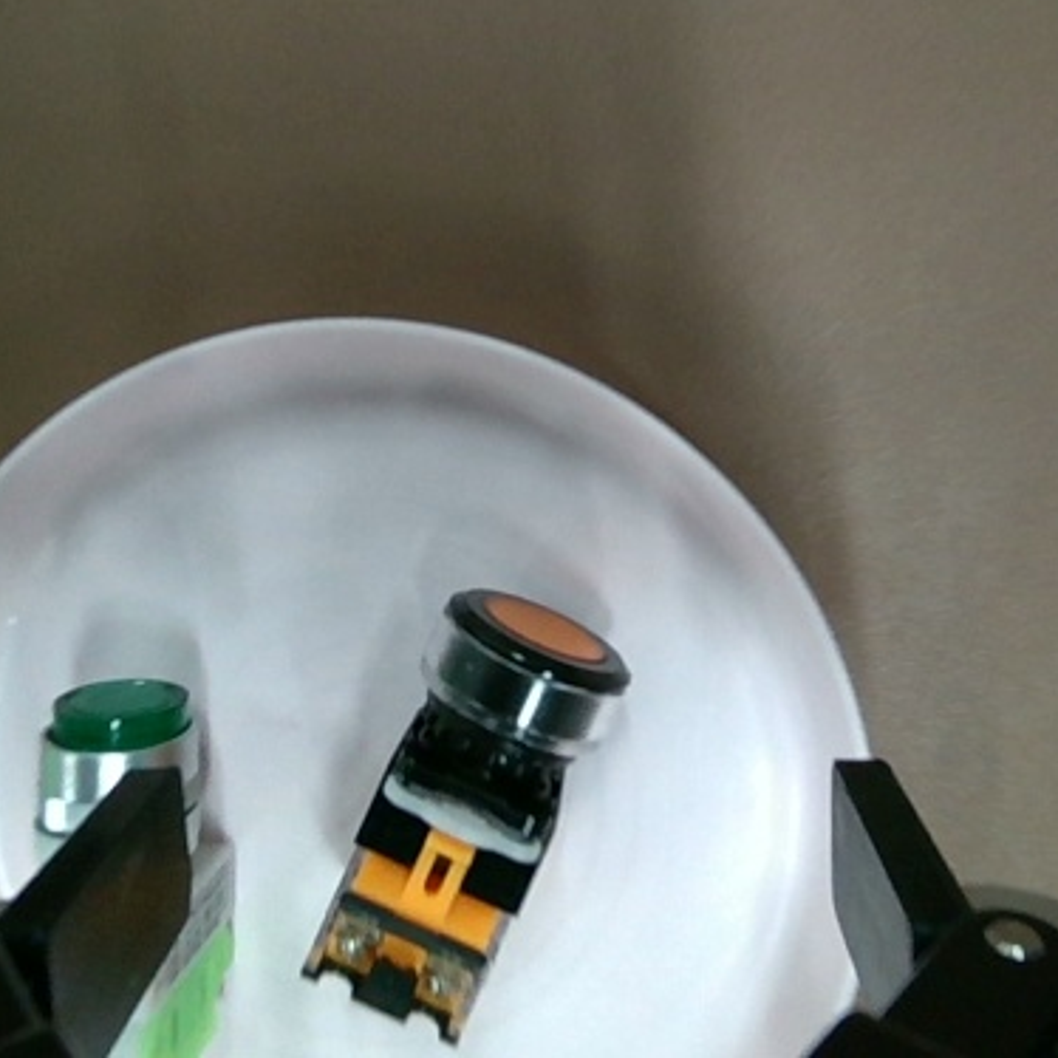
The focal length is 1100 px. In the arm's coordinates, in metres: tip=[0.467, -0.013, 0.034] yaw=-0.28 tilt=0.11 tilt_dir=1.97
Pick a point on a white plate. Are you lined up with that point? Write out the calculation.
White plate: pixel (250, 521)
Spot straight below the gripper: (521, 744)
Gap right in the image ≈ -0.055 m
Gap up in the image ≈ 0.032 m
Image right, in the arm's axes = (cos(yaw), sin(yaw)) = (cos(-0.28), sin(-0.28)) = (0.961, -0.276)
Image up, in the arm's axes = (-sin(yaw), cos(yaw)) = (0.276, 0.961)
Move = gap right · image right + gap up · image up = -0.055 · (0.961, -0.276) + 0.032 · (0.276, 0.961) = (-0.044, 0.046) m
Goal = tip + move = (0.467, -0.013) + (-0.044, 0.046) = (0.423, 0.033) m
Distance to move = √((-0.044)² + 0.046²) = 0.064 m
Lined up (within 0.02 m)? 0.064 ≥ 0.02, so no
